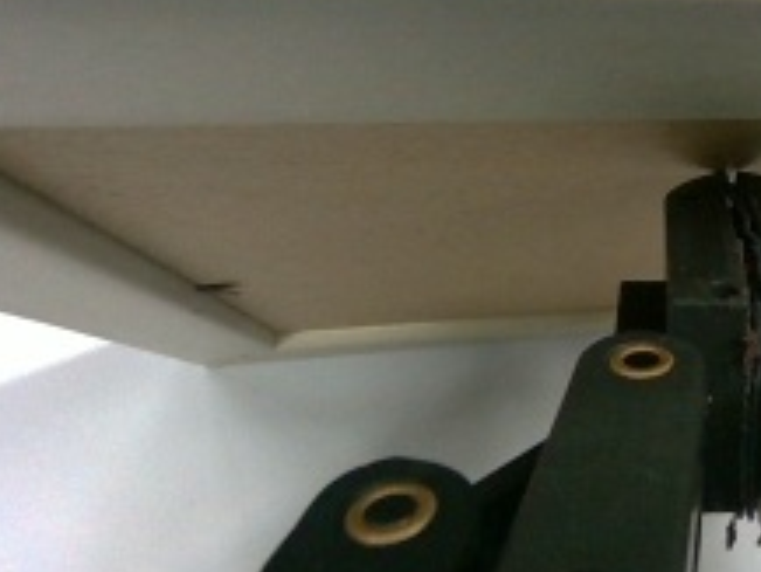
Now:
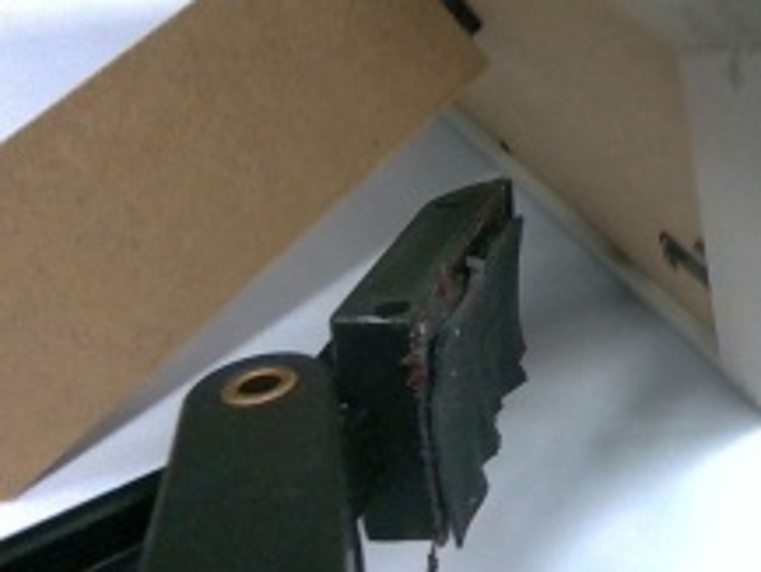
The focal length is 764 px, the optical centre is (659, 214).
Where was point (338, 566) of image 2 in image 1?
on the gripper
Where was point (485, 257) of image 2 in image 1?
on the gripper
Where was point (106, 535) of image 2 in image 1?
on the gripper
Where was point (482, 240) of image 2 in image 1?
on the gripper
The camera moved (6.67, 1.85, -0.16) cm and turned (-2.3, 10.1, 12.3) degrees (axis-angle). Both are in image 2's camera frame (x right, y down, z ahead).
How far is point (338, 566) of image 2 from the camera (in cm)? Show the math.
Match in image 1: it moves with the camera, so can't triangulate
Estimated depth ~ 5.0 cm
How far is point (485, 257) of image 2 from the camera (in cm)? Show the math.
Match in image 1: it moves with the camera, so can't triangulate
Estimated depth ~ 8.8 cm
